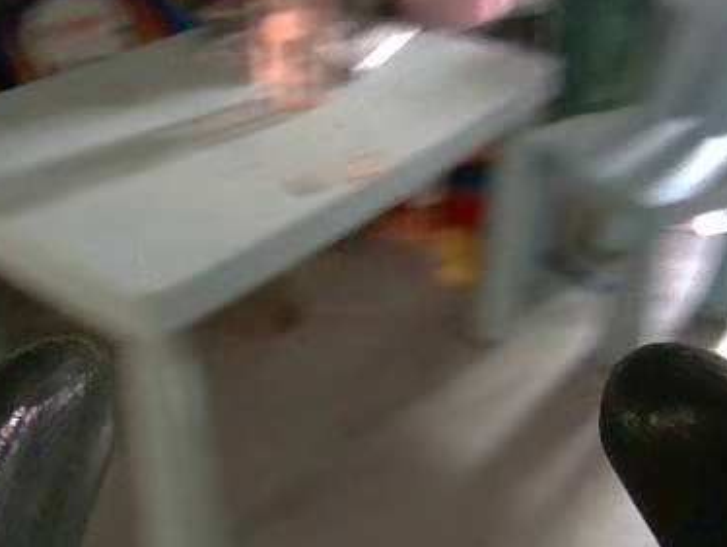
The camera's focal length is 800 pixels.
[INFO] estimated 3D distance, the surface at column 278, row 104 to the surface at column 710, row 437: 85 cm
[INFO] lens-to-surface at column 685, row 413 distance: 8 cm
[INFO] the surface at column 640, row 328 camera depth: 114 cm
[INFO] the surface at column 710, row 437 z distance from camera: 8 cm
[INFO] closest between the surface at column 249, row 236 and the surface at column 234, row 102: the surface at column 249, row 236
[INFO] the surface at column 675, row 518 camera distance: 9 cm
